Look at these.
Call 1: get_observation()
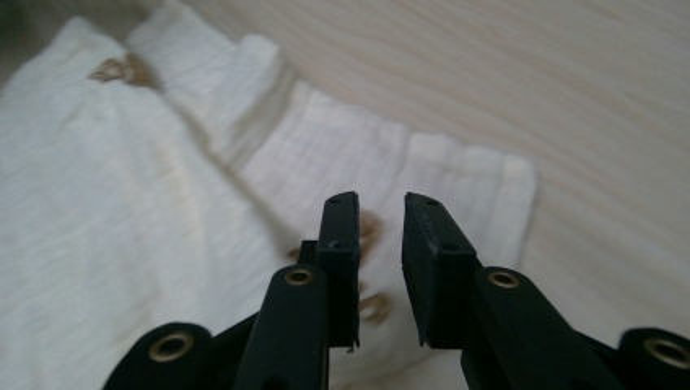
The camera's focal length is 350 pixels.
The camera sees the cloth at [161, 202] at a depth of one hundred seventy-one millimetres.
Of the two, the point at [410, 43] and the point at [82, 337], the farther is the point at [410, 43].
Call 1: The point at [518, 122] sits one hundred seventy-seven millimetres from the camera.
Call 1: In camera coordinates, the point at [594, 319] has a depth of one hundred twenty-nine millimetres.
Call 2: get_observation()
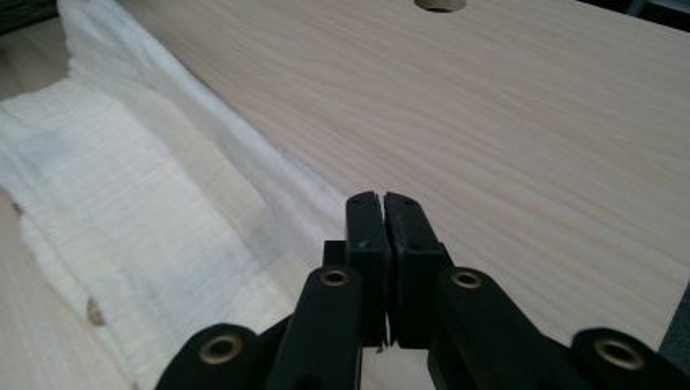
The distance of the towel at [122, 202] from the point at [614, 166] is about two hundred seventy-nine millimetres.
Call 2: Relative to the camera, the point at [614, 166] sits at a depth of one hundred ninety-nine millimetres.
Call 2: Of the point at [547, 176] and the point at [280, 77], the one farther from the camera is the point at [280, 77].
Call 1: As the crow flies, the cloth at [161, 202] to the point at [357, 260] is one hundred thirty-two millimetres.
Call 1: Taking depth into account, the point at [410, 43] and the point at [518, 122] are eighty-two millimetres apart.
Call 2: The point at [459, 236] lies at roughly one hundred seventy-seven millimetres from the camera.
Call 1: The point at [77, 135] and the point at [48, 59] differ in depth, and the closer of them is the point at [77, 135].
